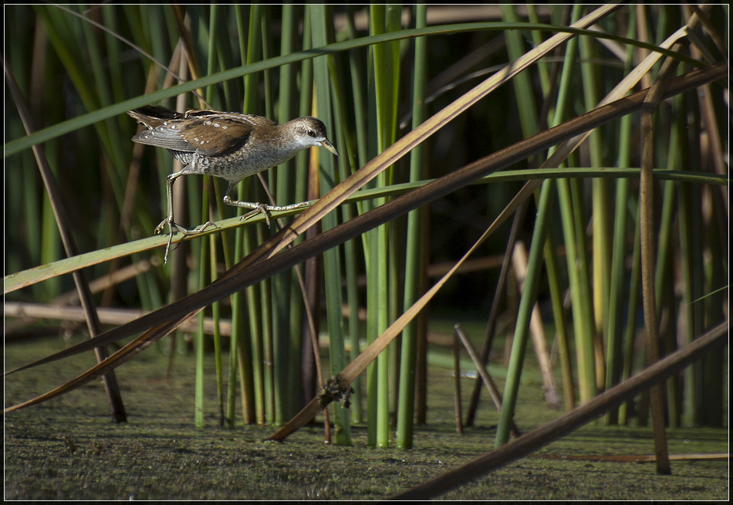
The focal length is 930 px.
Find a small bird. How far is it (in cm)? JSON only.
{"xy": [224, 150], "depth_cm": 79.9}
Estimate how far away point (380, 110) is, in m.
0.92
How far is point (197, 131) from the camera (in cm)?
81.2
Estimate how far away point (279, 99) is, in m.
0.97
